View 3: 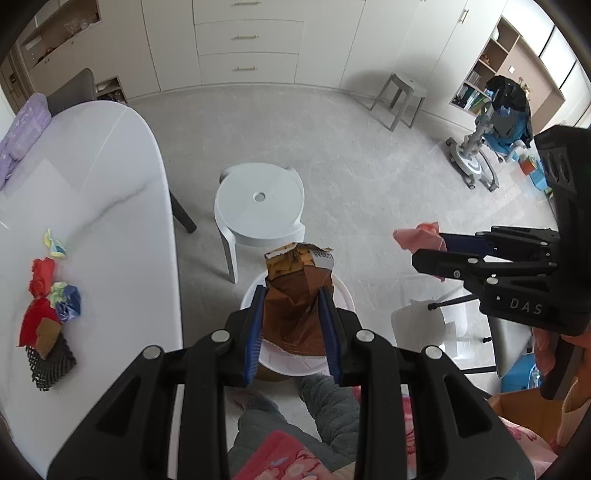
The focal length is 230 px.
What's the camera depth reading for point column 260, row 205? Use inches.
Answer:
about 25.8 inches
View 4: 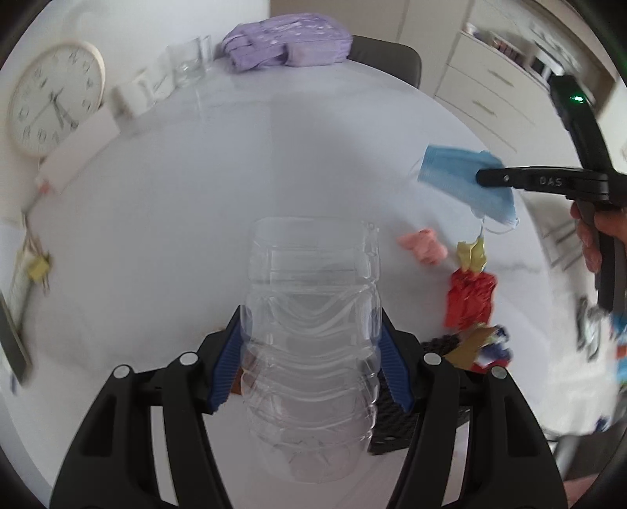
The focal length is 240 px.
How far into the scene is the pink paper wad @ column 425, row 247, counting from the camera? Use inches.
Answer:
about 9.9 inches
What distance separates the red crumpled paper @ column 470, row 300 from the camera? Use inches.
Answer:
about 8.1 inches
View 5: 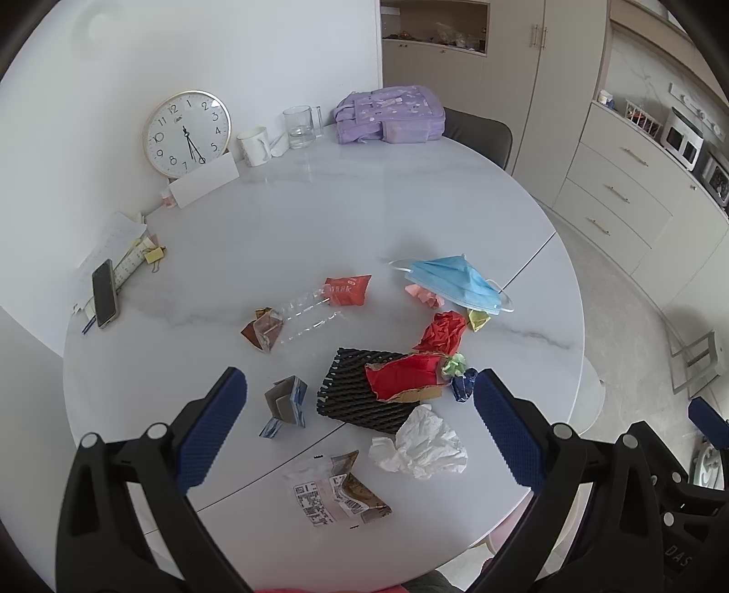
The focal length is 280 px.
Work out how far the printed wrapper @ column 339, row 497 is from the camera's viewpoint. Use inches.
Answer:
about 9.6 inches
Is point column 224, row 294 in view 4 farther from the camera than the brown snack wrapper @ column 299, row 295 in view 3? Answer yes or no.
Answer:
yes
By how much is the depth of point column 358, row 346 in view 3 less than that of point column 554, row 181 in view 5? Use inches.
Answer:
55.8 inches
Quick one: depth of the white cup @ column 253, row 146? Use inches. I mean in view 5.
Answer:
about 25.7 inches
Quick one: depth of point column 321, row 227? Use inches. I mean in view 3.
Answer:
about 44.7 inches
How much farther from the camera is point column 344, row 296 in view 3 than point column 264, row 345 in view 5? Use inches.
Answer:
4.7 inches
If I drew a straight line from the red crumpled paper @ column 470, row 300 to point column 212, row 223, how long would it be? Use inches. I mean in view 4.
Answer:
about 11.5 inches
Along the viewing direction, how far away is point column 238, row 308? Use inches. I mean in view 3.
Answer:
about 37.0 inches
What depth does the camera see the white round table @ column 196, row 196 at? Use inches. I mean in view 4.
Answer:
about 10.8 inches
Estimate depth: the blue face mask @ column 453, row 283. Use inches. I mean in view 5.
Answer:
about 15.0 inches
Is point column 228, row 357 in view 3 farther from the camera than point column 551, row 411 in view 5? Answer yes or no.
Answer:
no
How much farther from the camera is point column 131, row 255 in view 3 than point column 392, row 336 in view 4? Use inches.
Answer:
6.1 inches
